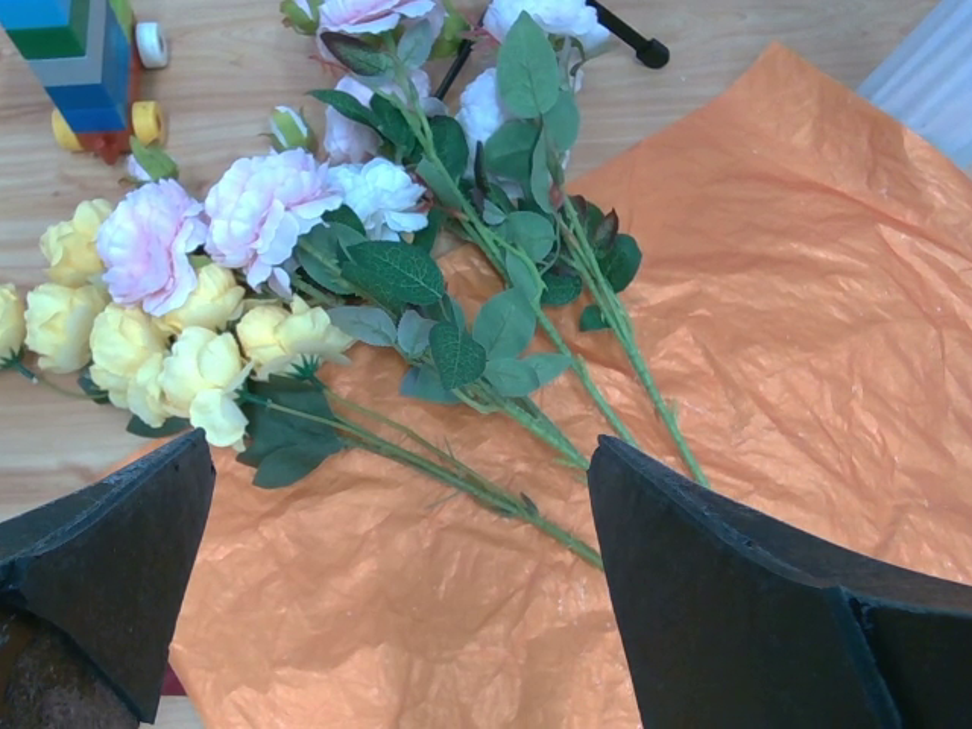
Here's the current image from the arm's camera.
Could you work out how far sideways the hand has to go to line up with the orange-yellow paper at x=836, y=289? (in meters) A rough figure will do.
0.25 right

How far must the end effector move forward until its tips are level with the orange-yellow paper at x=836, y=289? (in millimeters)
198

